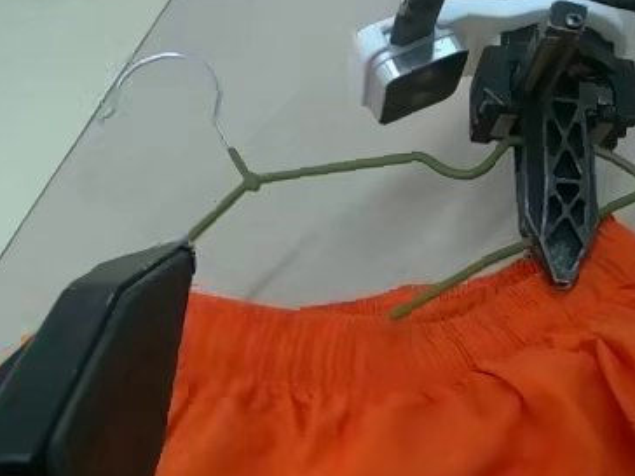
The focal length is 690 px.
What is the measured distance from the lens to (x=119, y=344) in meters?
0.075

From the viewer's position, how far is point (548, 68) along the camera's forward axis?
0.281 metres

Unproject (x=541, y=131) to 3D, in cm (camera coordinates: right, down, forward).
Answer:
(9.7, -4.7, 29.5)

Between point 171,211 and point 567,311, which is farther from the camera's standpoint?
point 171,211

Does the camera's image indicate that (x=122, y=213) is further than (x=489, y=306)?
Yes

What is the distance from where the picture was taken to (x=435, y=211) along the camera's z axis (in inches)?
13.82

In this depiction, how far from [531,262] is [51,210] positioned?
0.315 m

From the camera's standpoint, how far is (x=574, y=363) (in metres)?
0.261

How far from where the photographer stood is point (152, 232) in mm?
410

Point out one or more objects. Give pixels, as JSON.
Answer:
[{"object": "thin olive wire hanger", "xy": [320, 173]}]

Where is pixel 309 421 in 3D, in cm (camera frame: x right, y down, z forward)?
(-0.3, 7.3, 27.9)

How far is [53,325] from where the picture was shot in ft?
0.244

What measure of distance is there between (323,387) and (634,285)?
5.32 inches

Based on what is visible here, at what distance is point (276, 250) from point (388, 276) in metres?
0.066

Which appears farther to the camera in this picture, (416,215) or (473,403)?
(416,215)

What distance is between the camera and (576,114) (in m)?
0.295

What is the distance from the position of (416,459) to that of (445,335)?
0.057 meters

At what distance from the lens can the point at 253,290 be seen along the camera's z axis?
13.69 inches
